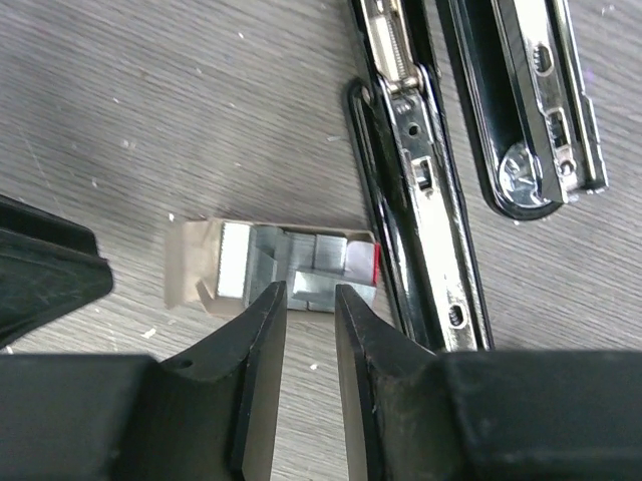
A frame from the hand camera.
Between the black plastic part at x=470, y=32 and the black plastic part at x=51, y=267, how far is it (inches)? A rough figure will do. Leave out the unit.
6
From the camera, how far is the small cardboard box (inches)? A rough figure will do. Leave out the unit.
7
